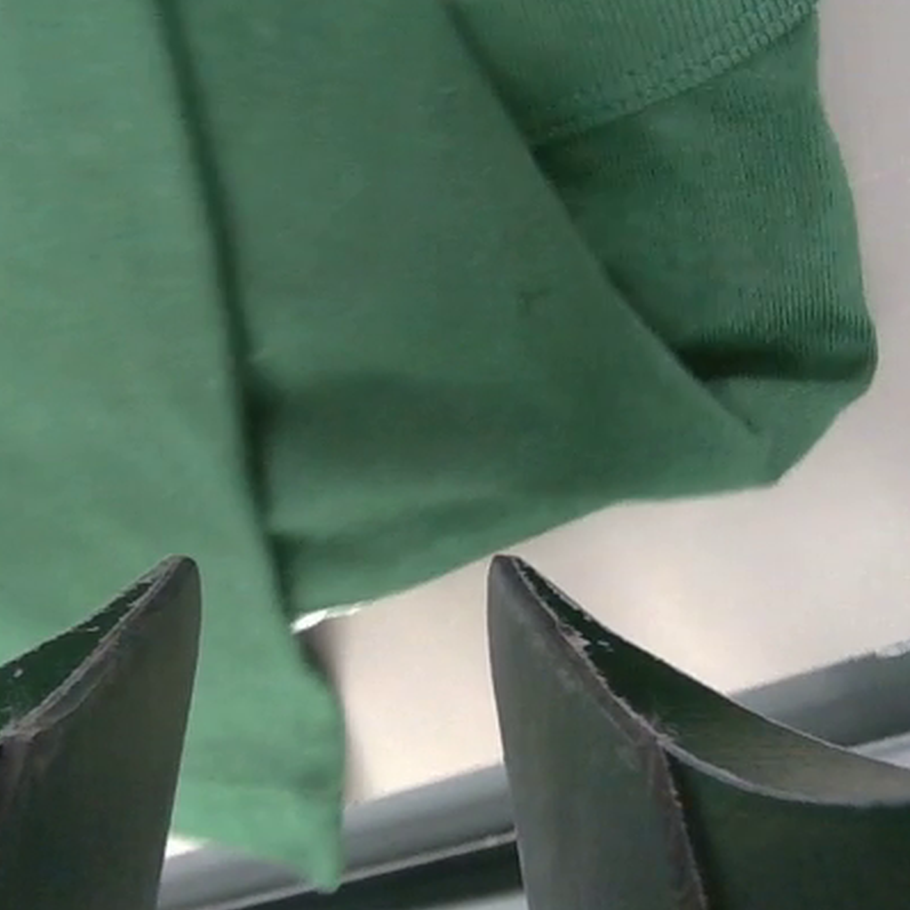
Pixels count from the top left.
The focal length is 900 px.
Does the ray from the fingers go within 30 millimetres of the green sleeve at (661,238)? Return JSON.
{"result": false}
How far should I advance the hand so its fingertips are level with the green sleeve at (661,238) in millimeters? Return JSON.
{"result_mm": 33}
